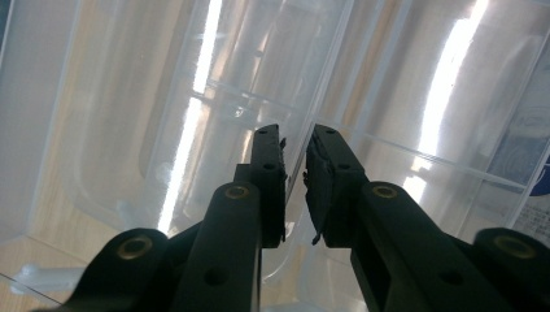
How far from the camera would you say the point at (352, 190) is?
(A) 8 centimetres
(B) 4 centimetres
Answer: (A)
